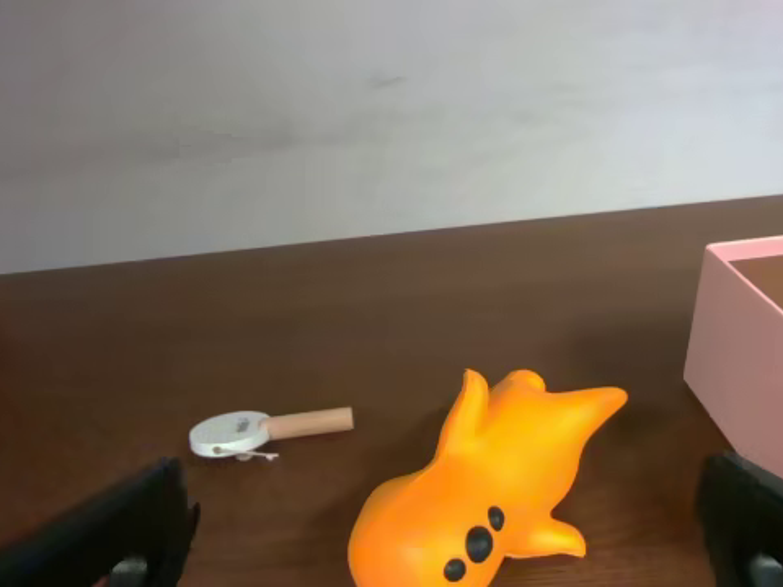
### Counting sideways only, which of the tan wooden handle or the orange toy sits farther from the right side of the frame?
The tan wooden handle.

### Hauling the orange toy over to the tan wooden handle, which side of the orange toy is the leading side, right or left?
Left.

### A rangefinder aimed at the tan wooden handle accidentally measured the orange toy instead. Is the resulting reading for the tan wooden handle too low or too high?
Too low.

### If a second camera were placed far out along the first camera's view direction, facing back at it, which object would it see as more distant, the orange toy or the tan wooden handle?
The orange toy.

